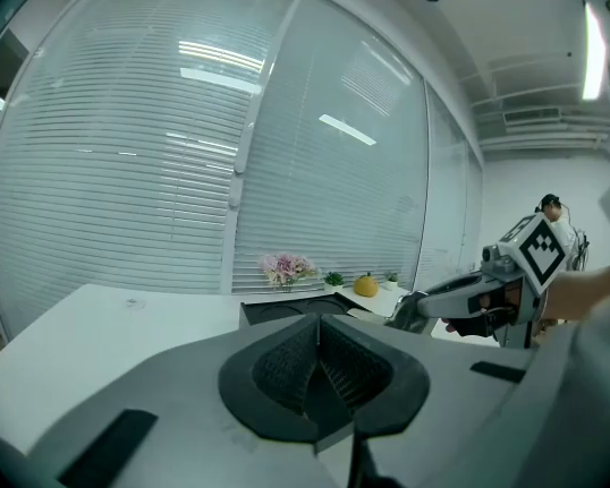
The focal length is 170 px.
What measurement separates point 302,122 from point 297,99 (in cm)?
9.6

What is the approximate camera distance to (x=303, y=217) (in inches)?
22.95

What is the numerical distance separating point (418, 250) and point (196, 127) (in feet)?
4.121

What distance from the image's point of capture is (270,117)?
0.469 meters

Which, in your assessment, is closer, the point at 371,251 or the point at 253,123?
the point at 253,123

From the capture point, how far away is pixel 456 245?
132.5cm

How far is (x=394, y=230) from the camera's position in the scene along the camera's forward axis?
0.816 m

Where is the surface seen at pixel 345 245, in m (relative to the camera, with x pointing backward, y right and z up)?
(-0.683, 0.164, -0.005)

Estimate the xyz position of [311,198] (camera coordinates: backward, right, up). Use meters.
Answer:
(-0.584, 0.021, 0.159)

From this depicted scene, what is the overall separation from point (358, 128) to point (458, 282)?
0.709 metres

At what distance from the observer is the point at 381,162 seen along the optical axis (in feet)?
2.320

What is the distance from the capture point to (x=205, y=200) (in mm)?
433

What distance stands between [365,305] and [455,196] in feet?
4.697

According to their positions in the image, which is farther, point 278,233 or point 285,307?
point 278,233

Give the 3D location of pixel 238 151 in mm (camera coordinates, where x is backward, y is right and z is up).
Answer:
(-441, -195, 268)

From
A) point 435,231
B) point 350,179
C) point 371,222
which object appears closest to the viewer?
point 350,179

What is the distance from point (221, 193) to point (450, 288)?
55.0cm

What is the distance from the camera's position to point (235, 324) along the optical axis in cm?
35.9

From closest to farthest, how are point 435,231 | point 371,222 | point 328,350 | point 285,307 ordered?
point 328,350 → point 285,307 → point 371,222 → point 435,231

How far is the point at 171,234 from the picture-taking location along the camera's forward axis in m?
0.405

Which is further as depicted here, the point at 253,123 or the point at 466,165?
the point at 466,165

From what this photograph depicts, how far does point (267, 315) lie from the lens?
0.301 m

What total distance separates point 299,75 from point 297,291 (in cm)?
81.0
